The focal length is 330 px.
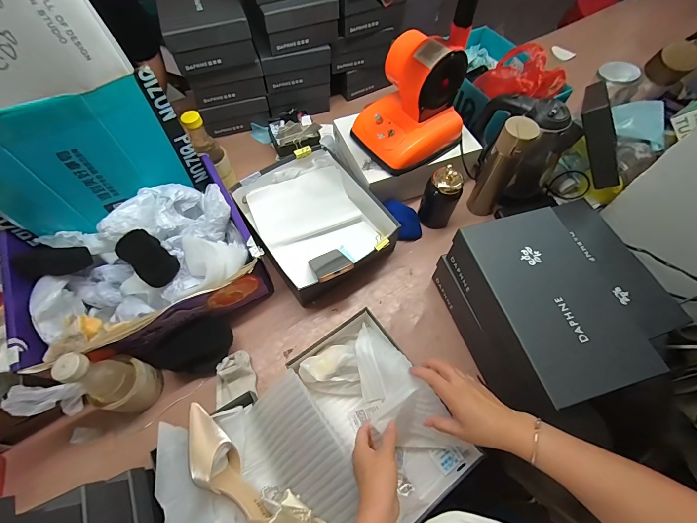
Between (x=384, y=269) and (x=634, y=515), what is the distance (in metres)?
0.520

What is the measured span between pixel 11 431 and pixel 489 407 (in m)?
0.794

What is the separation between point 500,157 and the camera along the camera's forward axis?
66.3cm

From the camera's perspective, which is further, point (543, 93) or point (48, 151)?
point (543, 93)

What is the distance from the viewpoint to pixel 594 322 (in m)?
0.478

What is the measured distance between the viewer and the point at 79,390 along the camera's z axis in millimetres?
527

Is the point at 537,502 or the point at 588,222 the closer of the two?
the point at 588,222

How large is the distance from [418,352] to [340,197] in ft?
1.312

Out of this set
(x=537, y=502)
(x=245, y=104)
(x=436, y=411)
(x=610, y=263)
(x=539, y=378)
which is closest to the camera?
(x=539, y=378)

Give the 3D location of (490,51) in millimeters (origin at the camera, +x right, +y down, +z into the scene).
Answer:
(414, -614, 951)

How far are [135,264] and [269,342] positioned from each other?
27.8 centimetres

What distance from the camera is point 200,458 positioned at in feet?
1.619

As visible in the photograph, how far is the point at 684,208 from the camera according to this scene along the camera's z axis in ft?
1.939

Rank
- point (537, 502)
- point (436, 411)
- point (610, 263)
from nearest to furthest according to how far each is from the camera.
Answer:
point (436, 411), point (610, 263), point (537, 502)

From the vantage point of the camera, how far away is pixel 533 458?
1.274ft

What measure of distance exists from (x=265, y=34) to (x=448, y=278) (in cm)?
69.8

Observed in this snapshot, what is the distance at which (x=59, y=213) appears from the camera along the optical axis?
643 millimetres

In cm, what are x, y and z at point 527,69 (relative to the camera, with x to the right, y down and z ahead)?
(42.7, -45.7, 77.7)

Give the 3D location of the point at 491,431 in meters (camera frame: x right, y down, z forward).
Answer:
(0.183, 0.218, 0.418)

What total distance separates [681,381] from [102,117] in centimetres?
117.1

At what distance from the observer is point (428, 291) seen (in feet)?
2.344

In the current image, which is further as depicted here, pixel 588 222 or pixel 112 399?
pixel 588 222

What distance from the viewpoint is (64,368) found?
459mm
